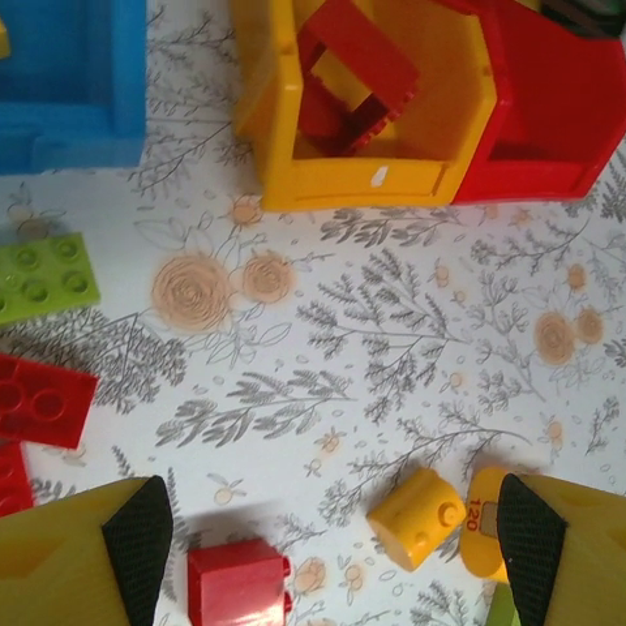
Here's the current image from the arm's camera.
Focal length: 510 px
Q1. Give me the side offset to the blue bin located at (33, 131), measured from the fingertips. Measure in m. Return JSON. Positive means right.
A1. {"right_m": -0.11}

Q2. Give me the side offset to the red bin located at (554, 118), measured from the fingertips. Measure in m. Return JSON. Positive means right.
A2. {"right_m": 0.16}

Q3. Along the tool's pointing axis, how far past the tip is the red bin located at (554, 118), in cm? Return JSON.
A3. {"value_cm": 31}

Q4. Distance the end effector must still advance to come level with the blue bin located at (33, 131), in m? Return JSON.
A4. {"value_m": 0.13}

